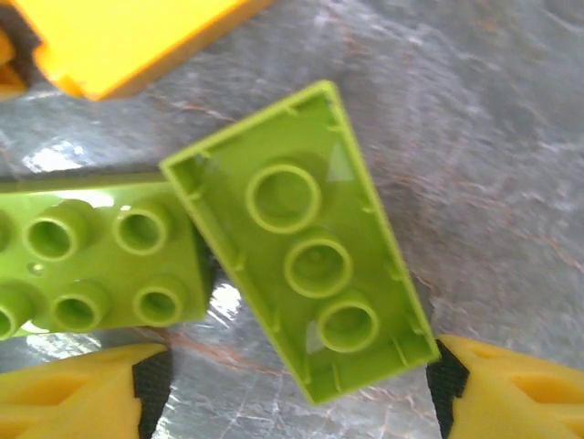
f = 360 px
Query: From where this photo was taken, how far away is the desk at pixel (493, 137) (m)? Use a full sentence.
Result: The desk at pixel (493, 137) lies at roughly 0.076 meters from the camera.
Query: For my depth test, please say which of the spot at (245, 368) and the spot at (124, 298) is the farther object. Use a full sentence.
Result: Of the pair the spot at (245, 368) and the spot at (124, 298), the one farther out is the spot at (245, 368).
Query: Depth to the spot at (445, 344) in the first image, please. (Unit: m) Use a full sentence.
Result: The range from the camera to the spot at (445, 344) in the first image is 0.083 meters.
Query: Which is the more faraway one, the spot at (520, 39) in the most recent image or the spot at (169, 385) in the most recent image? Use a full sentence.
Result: From the camera's viewpoint, the farther of the spot at (520, 39) in the most recent image and the spot at (169, 385) in the most recent image is the spot at (169, 385) in the most recent image.
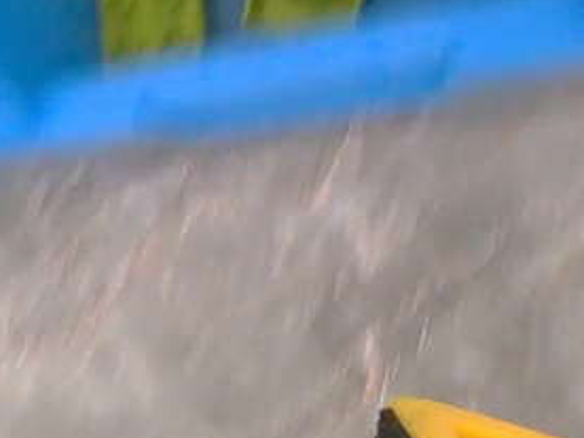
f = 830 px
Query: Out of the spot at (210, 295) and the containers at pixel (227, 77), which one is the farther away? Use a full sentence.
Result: Of the two, the spot at (210, 295) and the containers at pixel (227, 77), the farther is the spot at (210, 295).
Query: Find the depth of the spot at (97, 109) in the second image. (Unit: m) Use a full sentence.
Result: The depth of the spot at (97, 109) in the second image is 0.197 meters.
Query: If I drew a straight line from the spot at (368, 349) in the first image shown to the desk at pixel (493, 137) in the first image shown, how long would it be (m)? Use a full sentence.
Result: A straight line from the spot at (368, 349) in the first image shown to the desk at pixel (493, 137) in the first image shown would be 0.055 meters long.
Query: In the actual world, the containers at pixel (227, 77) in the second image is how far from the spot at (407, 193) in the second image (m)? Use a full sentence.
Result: The straight-line distance between the containers at pixel (227, 77) in the second image and the spot at (407, 193) in the second image is 0.072 meters.
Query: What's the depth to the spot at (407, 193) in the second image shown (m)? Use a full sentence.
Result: Measured from the camera, the spot at (407, 193) in the second image shown is 0.239 meters away.
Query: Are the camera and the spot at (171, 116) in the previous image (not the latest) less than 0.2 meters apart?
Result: yes
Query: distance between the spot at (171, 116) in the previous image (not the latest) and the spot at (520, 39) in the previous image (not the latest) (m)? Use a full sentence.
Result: The straight-line distance between the spot at (171, 116) in the previous image (not the latest) and the spot at (520, 39) in the previous image (not the latest) is 0.071 meters.
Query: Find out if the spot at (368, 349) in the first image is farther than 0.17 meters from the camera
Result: no
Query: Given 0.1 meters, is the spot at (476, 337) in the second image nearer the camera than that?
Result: no
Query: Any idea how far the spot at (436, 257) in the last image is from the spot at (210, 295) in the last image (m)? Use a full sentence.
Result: Between the spot at (436, 257) in the last image and the spot at (210, 295) in the last image, the distance is 0.066 meters.
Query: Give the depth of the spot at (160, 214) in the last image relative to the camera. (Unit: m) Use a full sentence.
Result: Relative to the camera, the spot at (160, 214) in the last image sits at a depth of 0.253 meters.
